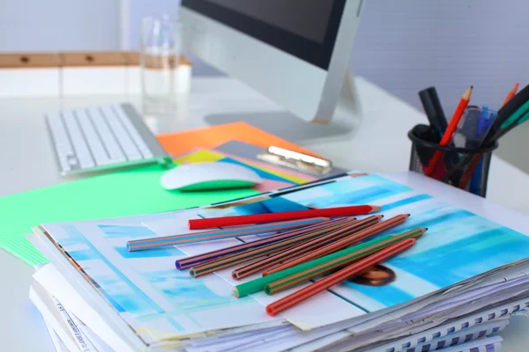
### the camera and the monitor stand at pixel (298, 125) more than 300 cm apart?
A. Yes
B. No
B. No

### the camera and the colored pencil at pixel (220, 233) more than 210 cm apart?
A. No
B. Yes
A. No

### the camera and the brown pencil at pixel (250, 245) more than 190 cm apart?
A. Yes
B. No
B. No

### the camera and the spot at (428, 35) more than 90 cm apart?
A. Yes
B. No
A. Yes

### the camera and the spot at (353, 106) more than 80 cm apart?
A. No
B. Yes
B. Yes

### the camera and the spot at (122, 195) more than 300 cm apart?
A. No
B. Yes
A. No

